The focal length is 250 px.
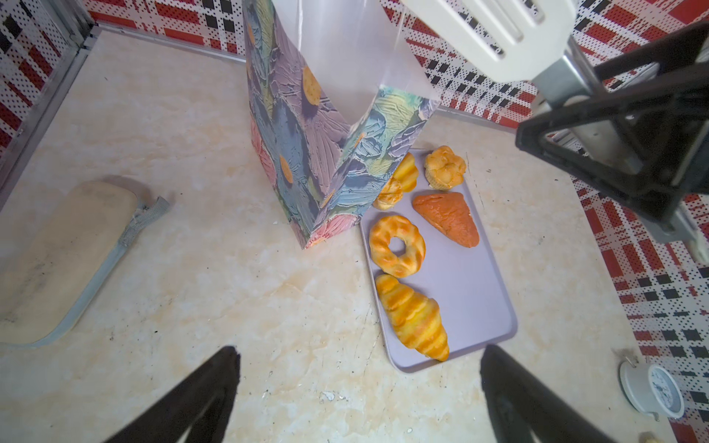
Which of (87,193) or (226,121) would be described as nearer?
(87,193)

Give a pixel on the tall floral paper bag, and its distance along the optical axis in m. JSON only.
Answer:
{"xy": [303, 153], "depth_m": 0.246}

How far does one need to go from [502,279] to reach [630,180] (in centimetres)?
40.3

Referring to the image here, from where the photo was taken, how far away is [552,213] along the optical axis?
2.050ft

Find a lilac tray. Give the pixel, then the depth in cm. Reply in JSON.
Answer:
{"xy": [472, 299], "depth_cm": 45.9}

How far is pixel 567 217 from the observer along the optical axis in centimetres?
63.5

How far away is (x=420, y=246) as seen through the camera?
0.439m

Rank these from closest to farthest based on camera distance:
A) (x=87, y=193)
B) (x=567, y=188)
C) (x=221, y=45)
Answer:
1. (x=87, y=193)
2. (x=221, y=45)
3. (x=567, y=188)

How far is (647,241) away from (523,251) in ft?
1.093

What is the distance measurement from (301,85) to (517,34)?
14.5cm

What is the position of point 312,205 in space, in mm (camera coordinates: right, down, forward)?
(-54, -14, 285)

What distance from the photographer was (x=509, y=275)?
510 millimetres

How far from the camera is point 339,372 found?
1.160 ft

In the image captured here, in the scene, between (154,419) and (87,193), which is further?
(87,193)

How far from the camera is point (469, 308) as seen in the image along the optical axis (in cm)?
45.1

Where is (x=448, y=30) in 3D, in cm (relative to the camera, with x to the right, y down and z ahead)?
(4.8, -9.5, 13.5)

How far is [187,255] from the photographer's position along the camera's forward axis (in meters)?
0.350

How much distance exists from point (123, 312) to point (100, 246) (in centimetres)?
7.9

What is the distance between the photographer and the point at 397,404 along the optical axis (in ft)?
1.183
